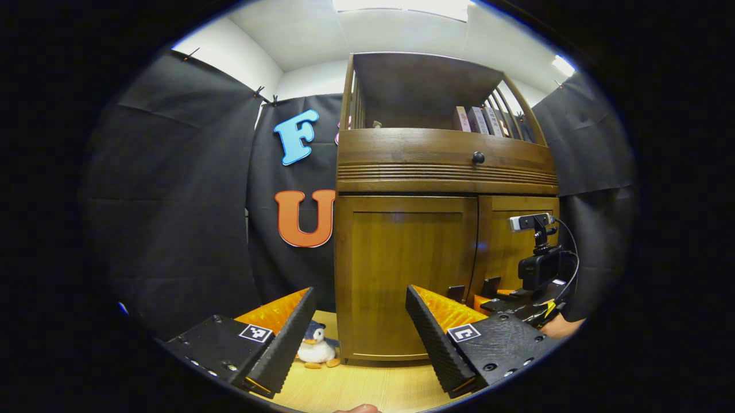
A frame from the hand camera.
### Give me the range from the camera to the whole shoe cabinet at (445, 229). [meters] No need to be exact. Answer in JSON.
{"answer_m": 0.31}

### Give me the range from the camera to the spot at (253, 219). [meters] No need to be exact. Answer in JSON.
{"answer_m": 0.78}

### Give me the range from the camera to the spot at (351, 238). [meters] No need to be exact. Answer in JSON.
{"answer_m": 0.33}

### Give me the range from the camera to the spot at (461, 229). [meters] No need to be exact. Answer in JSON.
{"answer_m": 0.31}

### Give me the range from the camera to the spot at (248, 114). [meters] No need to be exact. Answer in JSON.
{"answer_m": 0.70}

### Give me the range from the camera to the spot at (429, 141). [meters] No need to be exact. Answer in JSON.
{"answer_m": 0.31}

